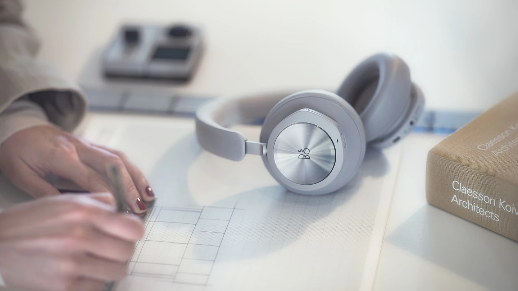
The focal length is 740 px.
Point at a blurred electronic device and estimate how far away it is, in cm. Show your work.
Pixel: (154, 52)
Endpoints: (103, 56), (200, 48)
Apparent span = sqrt((200 - 103)**2 + (56 - 48)**2) = 97 px
Actual span ~ 12.1 cm
Distance from the camera = focal length * actual span / apparent span = 740 * 12.1 / 97 = 92.3 cm
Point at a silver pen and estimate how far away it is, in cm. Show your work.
Pixel: (118, 190)
Endpoints: (112, 165), (125, 212)
Apparent span = sqrt((125 - 112)**2 + (212 - 165)**2) = 49 px
Actual span ~ 3.4 cm
Distance from the camera = focal length * actual span / apparent span = 740 * 3.4 / 49 = 51.3 cm
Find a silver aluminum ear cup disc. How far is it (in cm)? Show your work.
Pixel: (304, 153)
Endpoints: (280, 133), (328, 174)
Apparent span = sqrt((328 - 280)**2 + (174 - 133)**2) = 63 px
Actual span ~ 5.5 cm
Distance from the camera = focal length * actual span / apparent span = 740 * 5.5 / 63 = 64.6 cm
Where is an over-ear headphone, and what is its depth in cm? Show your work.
Pixel: (318, 125)
Endpoints: (205, 148), (422, 102)
Apparent span = sqrt((422 - 205)**2 + (148 - 102)**2) = 222 px
Actual span ~ 19.9 cm
Distance from the camera = focal length * actual span / apparent span = 740 * 19.9 / 222 = 66.3 cm
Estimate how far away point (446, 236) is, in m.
0.633
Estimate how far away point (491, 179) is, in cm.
60.9
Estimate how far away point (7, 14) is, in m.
0.867
